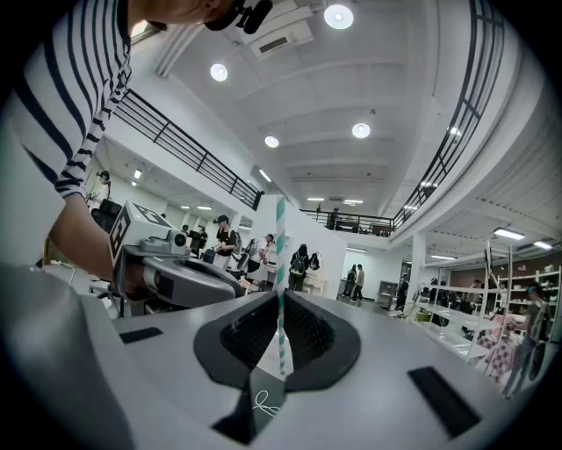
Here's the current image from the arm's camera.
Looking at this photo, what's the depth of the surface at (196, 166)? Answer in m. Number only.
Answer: 3.51
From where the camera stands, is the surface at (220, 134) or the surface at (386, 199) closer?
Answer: surface at (220, 134)
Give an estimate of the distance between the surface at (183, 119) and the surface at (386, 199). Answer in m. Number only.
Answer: 9.26
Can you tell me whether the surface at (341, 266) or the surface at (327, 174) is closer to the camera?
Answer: surface at (341, 266)
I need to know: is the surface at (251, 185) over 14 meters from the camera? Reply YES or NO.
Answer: NO.
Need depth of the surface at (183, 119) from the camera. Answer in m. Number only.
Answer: 2.82
